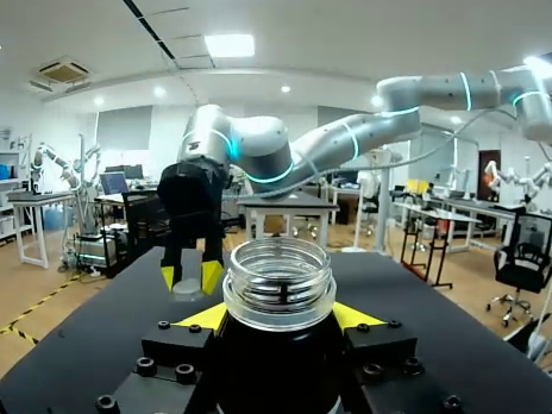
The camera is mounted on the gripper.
Query: How much distance separates the camera from point [346, 110]? (in m)
Result: about 4.76 metres
Query: Distance of point [249, 30] from the lens? (in m)
Result: about 2.25 metres
Query: Distance of point [466, 289] from the lens? (in m)
Result: about 2.17 metres
